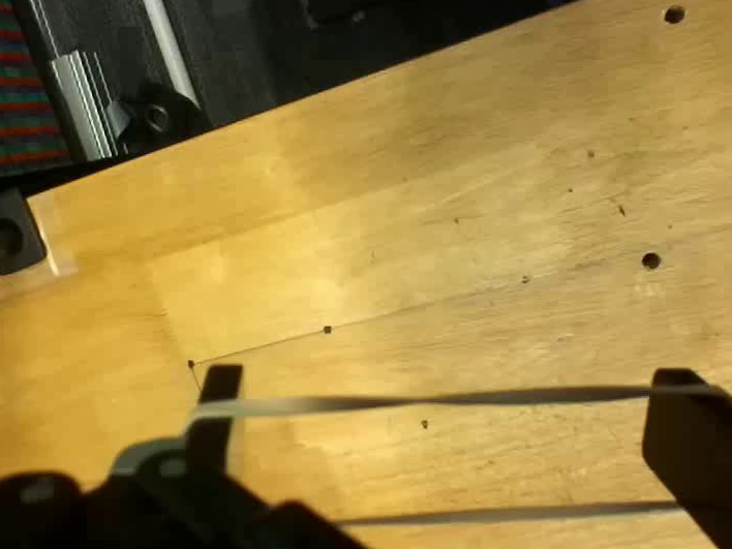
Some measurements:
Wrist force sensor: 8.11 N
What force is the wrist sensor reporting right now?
The wrist force sensor reads 8.11 N.
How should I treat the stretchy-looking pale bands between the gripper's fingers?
Gently, without overstretching or snagging them
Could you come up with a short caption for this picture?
Gripper above a bare wooden surface
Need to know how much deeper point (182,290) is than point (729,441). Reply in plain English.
Point (182,290) is more remote from the camera than point (729,441) by 375 millimeters.
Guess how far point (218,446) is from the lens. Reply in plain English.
The z-distance from the camera to point (218,446) is 123 millimeters.
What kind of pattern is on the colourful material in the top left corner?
Red and green stripes
